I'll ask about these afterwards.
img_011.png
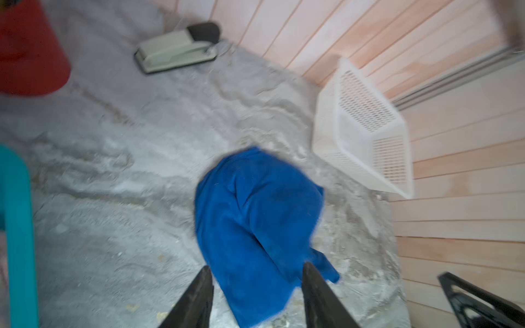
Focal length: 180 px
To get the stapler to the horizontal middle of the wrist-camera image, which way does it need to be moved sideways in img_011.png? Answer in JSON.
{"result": "right"}
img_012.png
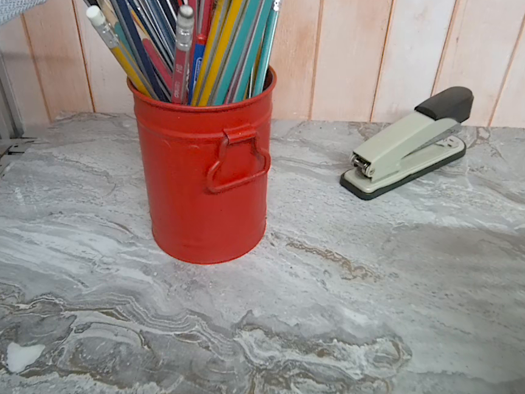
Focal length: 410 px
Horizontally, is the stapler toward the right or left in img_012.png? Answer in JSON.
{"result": "right"}
